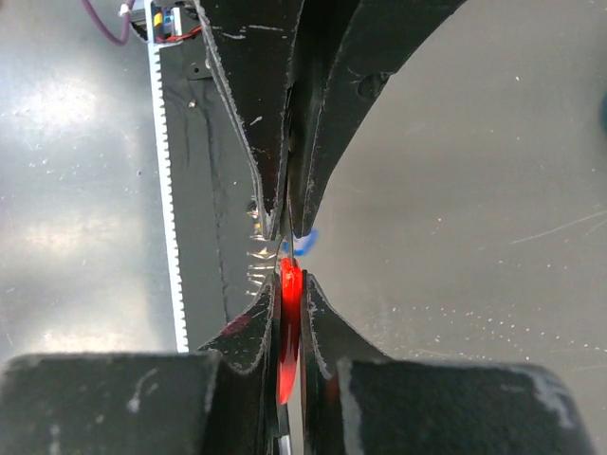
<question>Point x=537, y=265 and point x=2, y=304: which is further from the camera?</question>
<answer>Of point x=537, y=265 and point x=2, y=304, the camera is farther from point x=2, y=304.</answer>
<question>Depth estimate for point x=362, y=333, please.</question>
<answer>The camera is separated from point x=362, y=333 by 0.425 meters.</answer>
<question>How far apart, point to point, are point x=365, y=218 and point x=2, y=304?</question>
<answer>In the real scene, point x=365, y=218 and point x=2, y=304 are separated by 0.496 meters, point to point.</answer>
